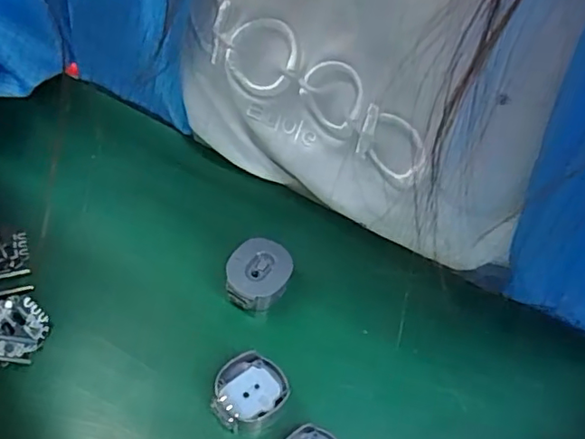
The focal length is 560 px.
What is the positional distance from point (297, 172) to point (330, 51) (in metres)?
0.059

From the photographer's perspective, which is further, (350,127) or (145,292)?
(145,292)

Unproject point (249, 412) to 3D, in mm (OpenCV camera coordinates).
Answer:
(-16, 71, 201)

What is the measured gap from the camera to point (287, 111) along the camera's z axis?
0.227 metres

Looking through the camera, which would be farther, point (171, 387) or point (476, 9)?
point (171, 387)

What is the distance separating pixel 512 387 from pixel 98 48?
0.233m

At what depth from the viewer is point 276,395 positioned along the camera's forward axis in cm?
20.6

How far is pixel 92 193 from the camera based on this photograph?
0.837 ft

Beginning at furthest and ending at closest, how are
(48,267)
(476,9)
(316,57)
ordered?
1. (48,267)
2. (316,57)
3. (476,9)

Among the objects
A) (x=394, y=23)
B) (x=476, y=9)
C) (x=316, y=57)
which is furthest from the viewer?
(x=316, y=57)

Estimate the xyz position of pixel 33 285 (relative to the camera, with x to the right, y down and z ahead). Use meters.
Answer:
(-0.108, 0.028, 0.226)

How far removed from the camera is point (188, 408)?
0.686 feet

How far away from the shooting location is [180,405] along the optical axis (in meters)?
0.209

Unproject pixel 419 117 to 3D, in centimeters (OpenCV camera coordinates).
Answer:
(3.8, -3.0, 17.8)

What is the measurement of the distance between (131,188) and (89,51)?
0.068 metres

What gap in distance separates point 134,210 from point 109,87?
0.071 meters

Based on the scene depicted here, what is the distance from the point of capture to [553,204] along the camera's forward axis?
18.0cm

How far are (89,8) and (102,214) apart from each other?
0.086 meters

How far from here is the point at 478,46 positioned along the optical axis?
143 millimetres

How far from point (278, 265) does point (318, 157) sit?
0.047 m

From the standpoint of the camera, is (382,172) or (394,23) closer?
(394,23)

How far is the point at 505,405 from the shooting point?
0.720 ft

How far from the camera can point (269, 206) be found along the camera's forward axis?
265 millimetres
